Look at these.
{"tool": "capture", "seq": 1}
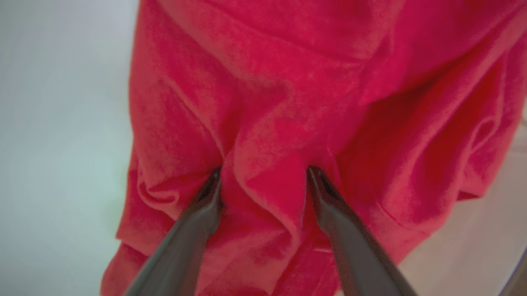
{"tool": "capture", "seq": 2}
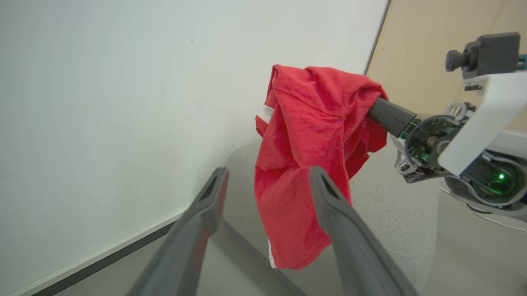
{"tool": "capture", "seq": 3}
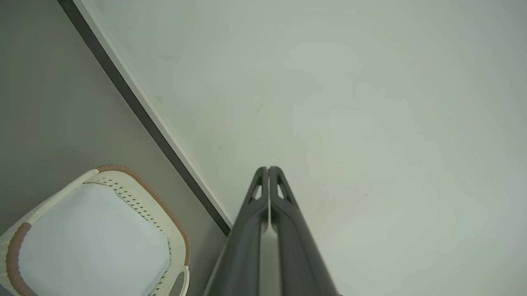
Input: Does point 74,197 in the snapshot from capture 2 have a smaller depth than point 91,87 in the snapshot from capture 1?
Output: no
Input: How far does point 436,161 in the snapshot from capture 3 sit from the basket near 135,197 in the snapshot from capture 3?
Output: 81.4 cm
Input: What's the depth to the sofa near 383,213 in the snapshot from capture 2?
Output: 42.7 cm
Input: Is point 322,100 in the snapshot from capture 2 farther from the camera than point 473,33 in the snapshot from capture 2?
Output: no
